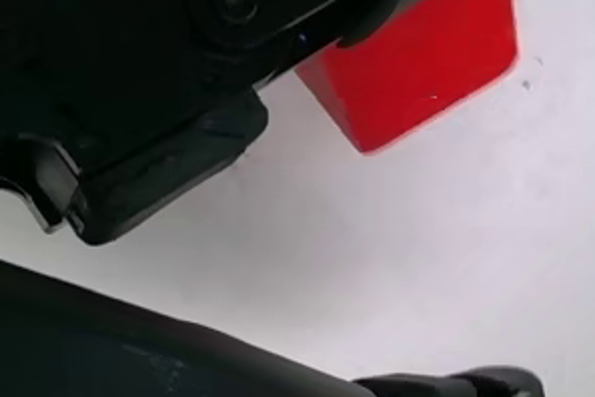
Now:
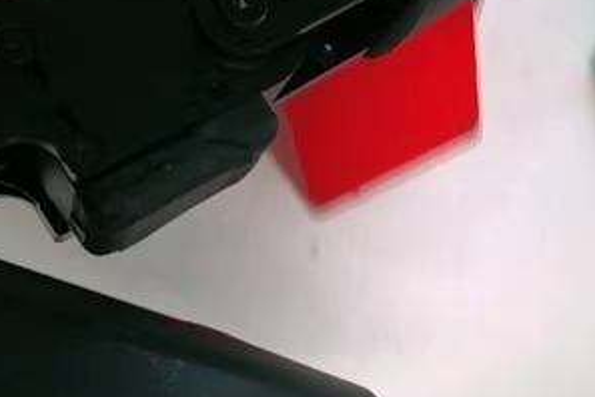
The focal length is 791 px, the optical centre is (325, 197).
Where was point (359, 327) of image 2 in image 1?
out of view
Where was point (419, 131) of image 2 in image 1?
moved
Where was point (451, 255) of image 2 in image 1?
out of view
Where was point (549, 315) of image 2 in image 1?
out of view
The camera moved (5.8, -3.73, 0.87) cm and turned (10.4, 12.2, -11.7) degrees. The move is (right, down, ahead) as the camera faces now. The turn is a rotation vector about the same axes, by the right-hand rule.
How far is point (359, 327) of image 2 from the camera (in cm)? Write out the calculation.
Match in image 1: out of view, so can't triangulate
Depth by eye ≈ 32.4 cm
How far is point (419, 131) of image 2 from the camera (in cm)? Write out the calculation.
Match in image 1: it moved, so can't triangulate
Depth by eye ≈ 18.8 cm
